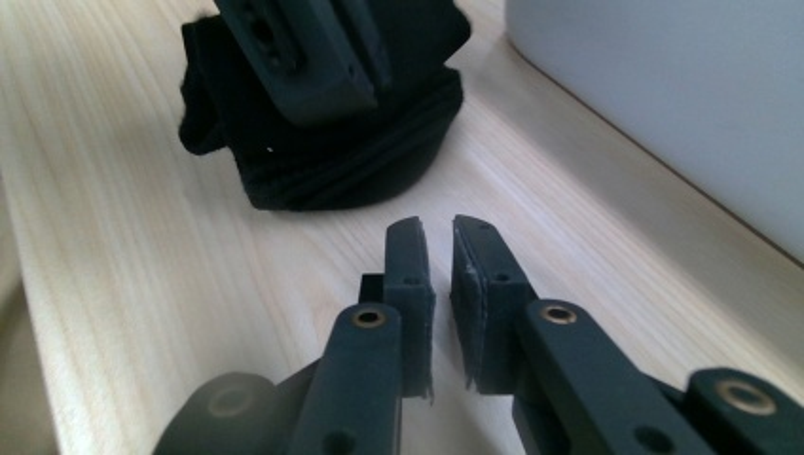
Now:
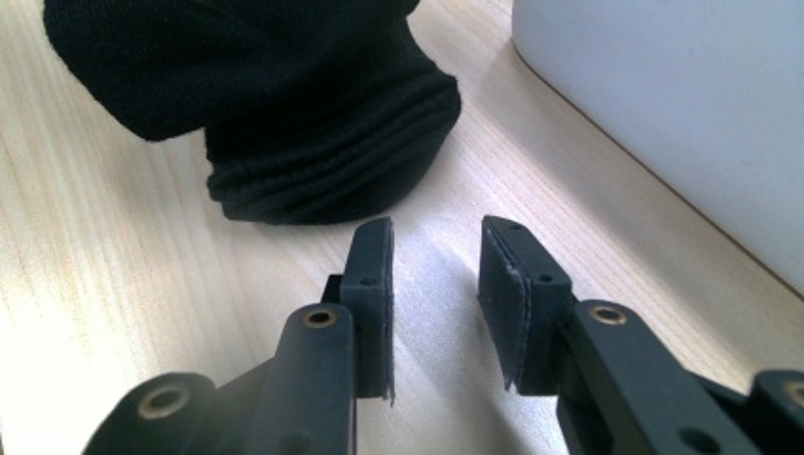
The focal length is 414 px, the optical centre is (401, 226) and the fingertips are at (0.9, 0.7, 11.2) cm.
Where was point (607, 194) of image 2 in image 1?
[600, 168]
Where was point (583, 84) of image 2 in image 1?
[573, 67]
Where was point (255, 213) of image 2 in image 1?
[281, 202]
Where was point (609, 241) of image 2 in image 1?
[601, 209]
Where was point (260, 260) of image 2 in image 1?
[282, 244]
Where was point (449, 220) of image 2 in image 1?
[451, 196]
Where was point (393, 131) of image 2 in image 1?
[404, 120]
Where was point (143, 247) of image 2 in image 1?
[169, 230]
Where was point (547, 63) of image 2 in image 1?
[539, 51]
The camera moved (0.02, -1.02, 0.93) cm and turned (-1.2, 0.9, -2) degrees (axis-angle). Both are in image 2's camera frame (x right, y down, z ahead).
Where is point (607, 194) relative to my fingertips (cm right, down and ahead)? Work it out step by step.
Match in image 1: (600, 168)
Lens distortion: small
With the camera's turn undone = (600, 168) rotated by (1.2, -0.9, 2) degrees = (595, 166)
Parallax in y = 166 - 194 = -28 px
Pixels from centre = 166 - 226 = -60 px
Depth = (focal length * move down - pixels from centre * move ahead) / parallax = (414 * (-1.02) - (-60) * 0.93) / (-28) = (-422.28 - (-55.8)) / (-28) = -366.48 / (-28) = 13.1 cm
Right of the camera = (x - centre x) * depth / focal length = (607 - 401) * 13.1 / 414 = 6.5 cm
Down from the camera = (y - centre y) * depth / focal length = (194 - 226) * 13.1 / 414 = -1.0 cm
From the fingertips = (right, down, depth) - fingertips = (6.5, -1.0, 13.1) - (0.9, 0.7, 11.2) = (5.6, -1.7, 1.9) cm
Is that point where the fingertips would close? no
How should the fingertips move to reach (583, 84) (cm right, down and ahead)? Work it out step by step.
Match in image 1: (573, 67)
Lens distortion: small
With the camera's turn undone = (573, 67) rotated by (1.2, -0.9, 2) degrees = (572, 64)
Parallax in y = 64 - 84 = -20 px
Pixels from centre = 64 - 226 = -162 px
Depth = (focal length * move down - pixels from centre * move ahead) / parallax = (414 * (-1.02) - (-162) * 0.93) / (-20) = (-422.28 - (-150.66)) / (-20) = -271.62 / (-20) = 13.6 cm
Right of the camera = (x - centre x) * depth / focal length = (583 - 401) * 13.6 / 414 = 6.0 cm
Down from the camera = (y - centre y) * depth / focal length = (84 - 226) * 13.6 / 414 = -4.7 cm
From the fingertips = (right, down, depth) - fingertips = (6.0, -4.7, 13.6) - (0.9, 0.7, 11.2) = (5.1, -5.4, 2.4) cm
Is that point where the fingertips would close? no
